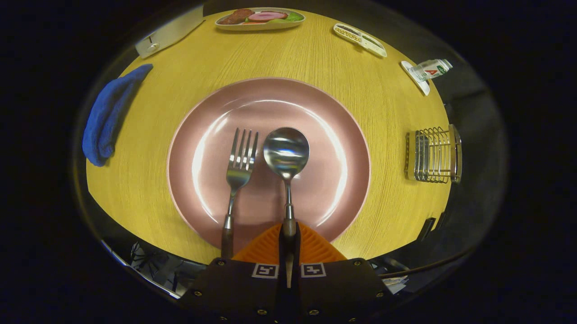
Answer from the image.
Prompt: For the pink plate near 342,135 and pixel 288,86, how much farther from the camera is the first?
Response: Approximately 0.024m.

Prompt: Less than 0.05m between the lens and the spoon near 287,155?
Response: No.

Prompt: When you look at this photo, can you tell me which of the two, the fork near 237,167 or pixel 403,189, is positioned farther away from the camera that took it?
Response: Pixel 403,189.

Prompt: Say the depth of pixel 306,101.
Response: Approximately 0.144m.

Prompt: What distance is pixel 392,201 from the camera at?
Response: Approximately 0.194m.

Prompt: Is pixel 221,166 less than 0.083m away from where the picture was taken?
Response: No.

